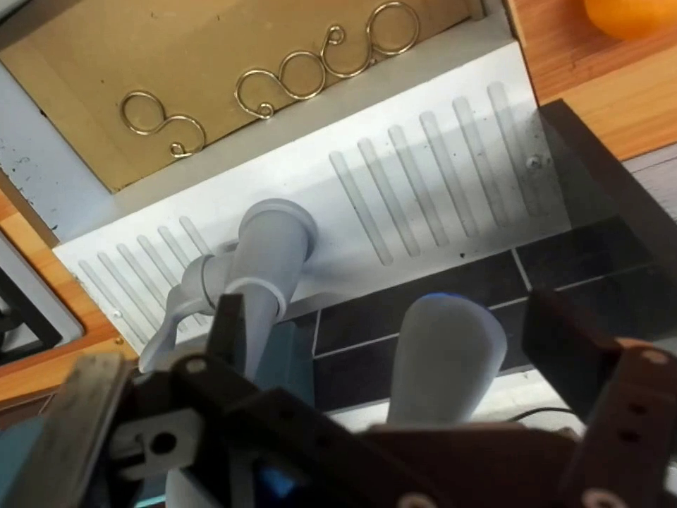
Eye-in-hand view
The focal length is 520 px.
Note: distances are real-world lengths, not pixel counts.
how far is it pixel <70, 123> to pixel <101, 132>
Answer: 1.0 in
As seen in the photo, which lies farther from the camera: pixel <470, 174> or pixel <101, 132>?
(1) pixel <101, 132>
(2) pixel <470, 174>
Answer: (1)
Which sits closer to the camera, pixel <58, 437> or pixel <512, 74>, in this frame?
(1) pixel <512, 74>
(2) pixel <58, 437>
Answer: (2)
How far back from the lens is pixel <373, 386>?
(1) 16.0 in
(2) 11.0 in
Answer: (2)
